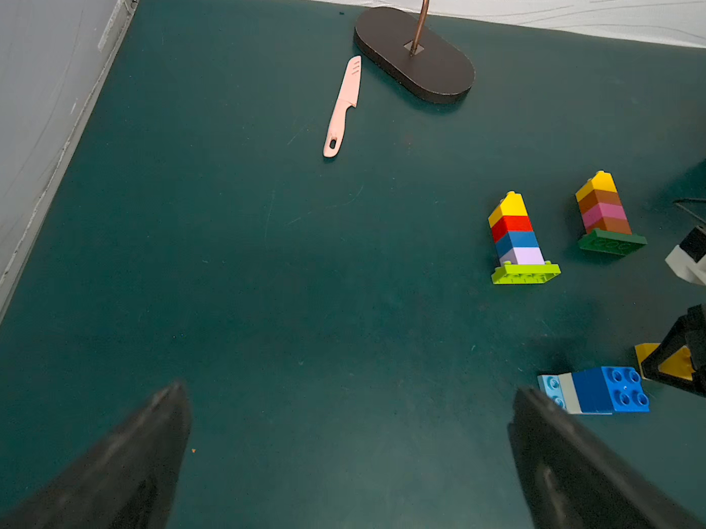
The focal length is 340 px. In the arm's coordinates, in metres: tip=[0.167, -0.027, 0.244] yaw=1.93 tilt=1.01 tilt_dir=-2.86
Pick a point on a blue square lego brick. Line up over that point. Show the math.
Blue square lego brick: pixel (607, 386)
Spot straight below the gripper: (318, 424)
Offset right in the image ≈ 0.240 m
Offset up in the image ≈ 0.025 m
Image right, in the arm's axes = (cos(yaw), sin(yaw)) = (cos(1.93), sin(1.93)) = (-0.352, 0.936)
Image up, in the arm's axes = (-sin(yaw), cos(yaw)) = (-0.936, -0.352)
Move = offset right × image right + offset up × image up = 0.240 × (-0.352, 0.936) + 0.025 × (-0.936, -0.352) = (-0.108, 0.216) m
Goal = tip + move = (0.167, -0.027) + (-0.108, 0.216) = (0.059, 0.189) m
Length of the move = √((-0.108)² + 0.216²) = 0.241 m
Lined up to begin with (within 0.02 m)? 0.241 ≥ 0.02, so no
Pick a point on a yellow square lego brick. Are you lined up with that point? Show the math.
Yellow square lego brick: pixel (510, 207)
Spot straight below the gripper: (318, 424)
Offset right in the image ≈ 0.213 m
Offset up in the image ≈ 0.207 m
Image right, in the arm's axes = (cos(yaw), sin(yaw)) = (cos(1.93), sin(1.93)) = (-0.352, 0.936)
Image up, in the arm's axes = (-sin(yaw), cos(yaw)) = (-0.936, -0.352)
Move = offset right × image right + offset up × image up = 0.213 × (-0.352, 0.936) + 0.207 × (-0.936, -0.352) = (-0.269, 0.127) m
Goal = tip + move = (0.167, -0.027) + (-0.269, 0.127) = (-0.102, 0.100) m
Length of the move = √((-0.269)² + 0.127²) = 0.297 m
Lined up (within 0.02 m)? 0.297 ≥ 0.02, so no
